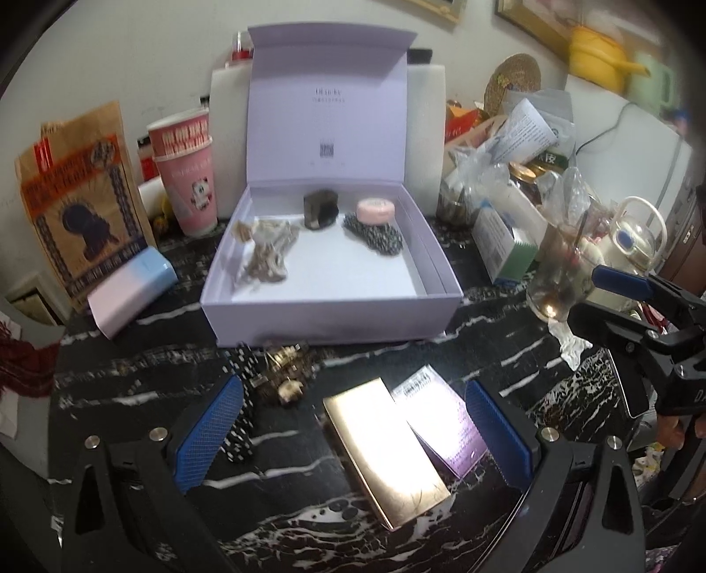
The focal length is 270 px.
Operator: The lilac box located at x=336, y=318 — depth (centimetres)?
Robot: Around 22.1 centimetres
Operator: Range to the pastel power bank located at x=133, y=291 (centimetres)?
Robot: Around 22.8 centimetres
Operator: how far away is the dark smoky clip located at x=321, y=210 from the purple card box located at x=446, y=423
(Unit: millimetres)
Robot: Around 286 millimetres
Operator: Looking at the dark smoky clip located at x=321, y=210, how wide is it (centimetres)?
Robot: Around 4.7 centimetres
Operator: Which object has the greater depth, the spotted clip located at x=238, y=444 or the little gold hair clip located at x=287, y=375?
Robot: The little gold hair clip
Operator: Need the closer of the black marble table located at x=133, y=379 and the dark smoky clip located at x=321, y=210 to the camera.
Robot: The black marble table
